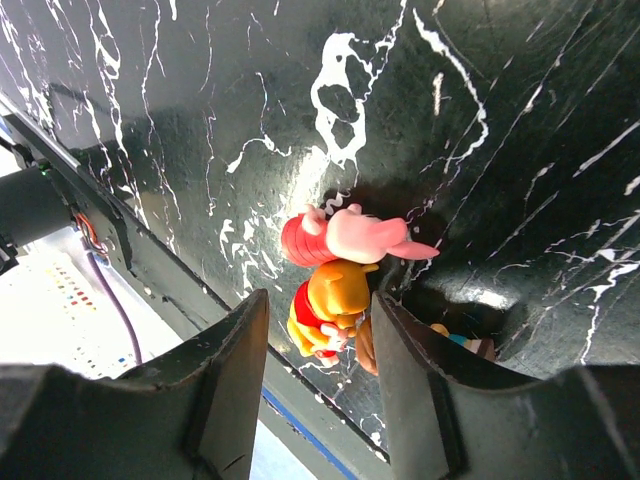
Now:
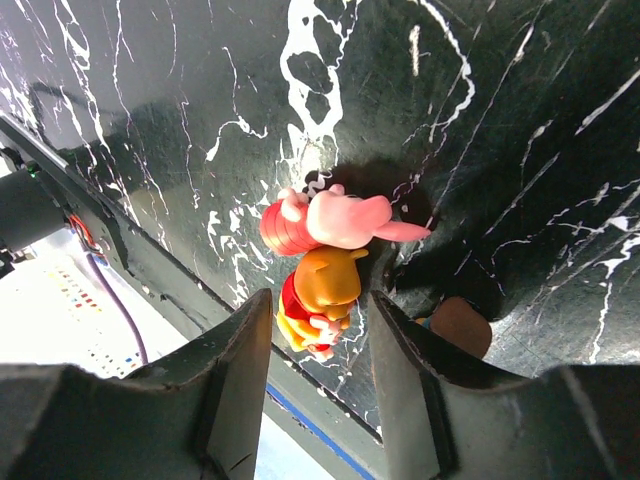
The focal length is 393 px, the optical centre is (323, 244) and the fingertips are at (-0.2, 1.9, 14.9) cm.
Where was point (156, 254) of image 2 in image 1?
[162, 257]
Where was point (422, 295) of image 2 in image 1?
[426, 309]
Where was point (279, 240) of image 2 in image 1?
[298, 251]
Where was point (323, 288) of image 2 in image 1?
[336, 298]
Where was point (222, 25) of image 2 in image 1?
[258, 53]
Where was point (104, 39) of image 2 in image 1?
[137, 53]
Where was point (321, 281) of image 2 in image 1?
[334, 291]
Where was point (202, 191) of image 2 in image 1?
[219, 200]
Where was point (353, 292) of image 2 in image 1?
[363, 303]
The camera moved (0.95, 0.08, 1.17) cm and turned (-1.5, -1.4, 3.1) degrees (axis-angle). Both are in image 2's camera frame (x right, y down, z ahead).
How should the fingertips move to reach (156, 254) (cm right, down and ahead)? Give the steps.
Same point in image 1: (162, 257)
Lens distortion: small
Without the rotation = (162, 257) rotated by (1.5, 1.4, -3.1) degrees = (174, 255)
Parallax in x = 174 - 156 = 18 px
Pixels from centre = 174 - 323 = -149 px
Depth = (focal length * move right - pixels from centre * move ahead) / parallax = (393 * 0.95 - (-149) * 1.17) / 18 = (373.35 - (-174.33)) / 18 = 547.68 / 18 = 30.4 cm
Right of the camera = (x - centre x) * depth / focal length = (156 - 323) * 30.4 / 393 = -12.9 cm
Down from the camera = (y - centre y) * depth / focal length = (254 - 244) * 30.4 / 393 = 0.8 cm
From the fingertips = (right, down, depth) - fingertips = (-12.9, 0.8, 30.4) - (-0.2, 1.9, 14.9) = (-12.7, -1.1, 15.5) cm
Would closing now pinch that exact spot? no
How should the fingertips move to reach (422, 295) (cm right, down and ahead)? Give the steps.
Same point in image 1: (426, 309)
Lens distortion: small
Without the rotation = (426, 309) rotated by (1.5, 1.4, -3.1) degrees = (439, 293)
Parallax in x = 439 - 422 = 17 px
Pixels from centre = 439 - 323 = 116 px
Depth = (focal length * move right - pixels from centre * move ahead) / parallax = (393 * 0.95 - 116 * 1.17) / 17 = (373.35 - 135.72) / 17 = 237.63 / 17 = 14.0 cm
Right of the camera = (x - centre x) * depth / focal length = (422 - 323) * 14.0 / 393 = 3.5 cm
Down from the camera = (y - centre y) * depth / focal length = (295 - 244) * 14.0 / 393 = 1.8 cm
From the fingertips = (right, down, depth) - fingertips = (3.5, 1.8, 14.0) - (-0.2, 1.9, 14.9) = (3.7, -0.1, -0.9) cm
Would closing now pinch that exact spot? maybe
